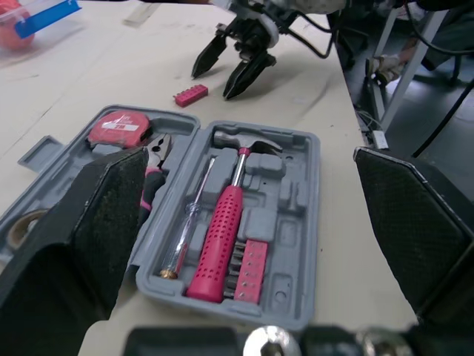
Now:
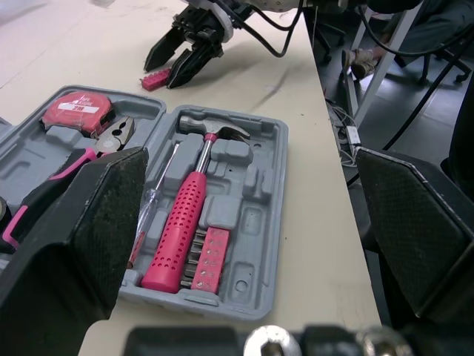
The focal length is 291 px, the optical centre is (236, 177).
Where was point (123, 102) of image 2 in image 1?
[160, 119]
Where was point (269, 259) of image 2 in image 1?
[307, 271]
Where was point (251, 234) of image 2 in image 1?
[288, 246]
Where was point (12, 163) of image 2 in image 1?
[64, 179]
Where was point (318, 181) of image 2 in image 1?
[351, 192]
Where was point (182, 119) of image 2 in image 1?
[216, 134]
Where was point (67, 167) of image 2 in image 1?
hidden
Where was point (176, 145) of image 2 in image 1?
[212, 160]
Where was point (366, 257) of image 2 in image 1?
hidden
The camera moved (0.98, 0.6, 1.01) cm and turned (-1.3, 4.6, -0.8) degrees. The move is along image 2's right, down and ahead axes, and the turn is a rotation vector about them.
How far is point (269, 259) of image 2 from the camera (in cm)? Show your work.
Same point in image 1: (307, 271)
Lens distortion: small
Without the rotation = (307, 271) rotated by (1.3, -4.6, 0.8) degrees = (281, 263)
Disparity in x = 281 - 269 = 12 px
Pixels from centre = 281 - 236 = 45 px
Depth = (focal length · move right - pixels from centre · move ahead) / disparity = (291 · 0.98 - 45 · 1.01) / 12 = (285.18 - 45.45) / 12 = 239.73 / 12 = 20.0 cm
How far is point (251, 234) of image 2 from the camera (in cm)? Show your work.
Same point in image 1: (288, 246)
Lens distortion: small
Without the rotation = (288, 246) rotated by (1.3, -4.6, 0.8) degrees = (263, 239)
Disparity in x = 263 - 251 = 12 px
Pixels from centre = 263 - 236 = 27 px
Depth = (focal length · move right - pixels from centre · move ahead) / disparity = (291 · 0.98 - 27 · 1.01) / 12 = (285.18 - 27.27) / 12 = 257.91 / 12 = 21.5 cm
